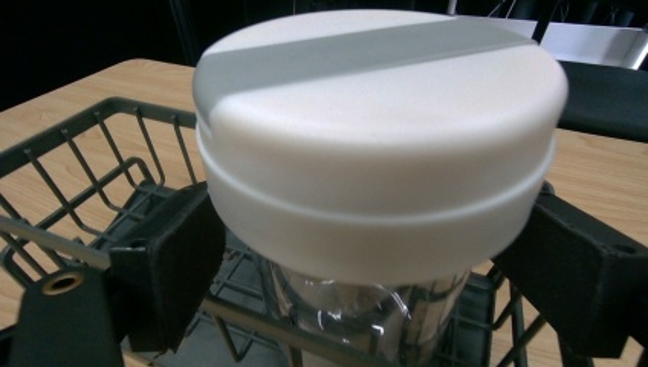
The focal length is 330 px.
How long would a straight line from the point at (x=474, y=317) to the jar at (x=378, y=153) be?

15.1cm.

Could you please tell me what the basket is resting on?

A wood-grain tabletop

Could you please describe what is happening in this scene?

A clear container with a large white lid is held between two dark gripper fingers. Behind and below it is a dark green-grey wire basket on a light wood-grain tabletop. The background is mostly dark, with a pale object at the upper right.

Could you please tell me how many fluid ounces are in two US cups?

16 fluid ounces

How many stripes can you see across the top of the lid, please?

One

